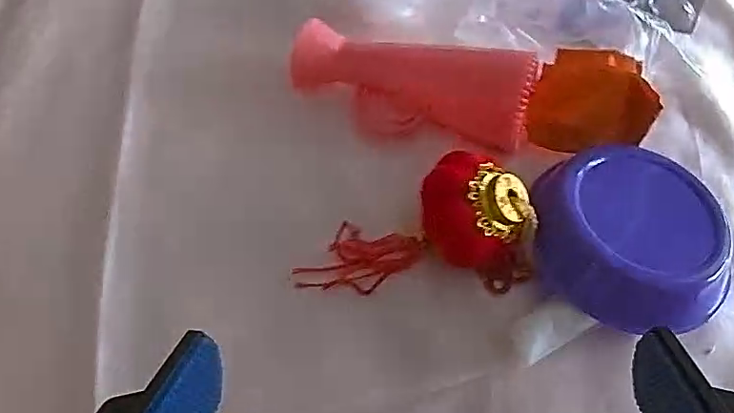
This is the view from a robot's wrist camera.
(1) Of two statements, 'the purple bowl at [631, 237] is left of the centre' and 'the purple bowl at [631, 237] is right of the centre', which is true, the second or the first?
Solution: The second.
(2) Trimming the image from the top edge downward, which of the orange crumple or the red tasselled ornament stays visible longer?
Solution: The red tasselled ornament.
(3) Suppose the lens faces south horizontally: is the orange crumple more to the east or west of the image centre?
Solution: West.
